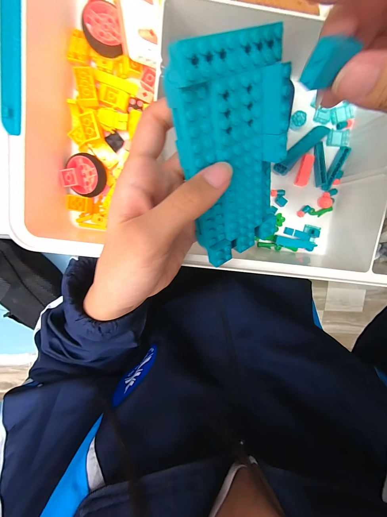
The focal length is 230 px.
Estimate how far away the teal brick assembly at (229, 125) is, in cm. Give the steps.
Opposite edges: (206, 35), (246, 250)
True size ≈ 13.5 cm
Apparent size = √((246 − 206)² + (250 − 35)²) = 219 px
Distance from the camera = focal length × true size ÷ apparent size = 230 × 13.5 ÷ 219 = 14.2 cm
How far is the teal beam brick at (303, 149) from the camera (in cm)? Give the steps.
Opposite edges: (275, 172), (325, 126)
True size ≈ 7.2 cm
Apparent size = √((325 − 275)² + (172 − 126)²) = 68 px
Distance from the camera = focal length × true size ÷ apparent size = 230 × 7.2 ÷ 68 = 24.4 cm
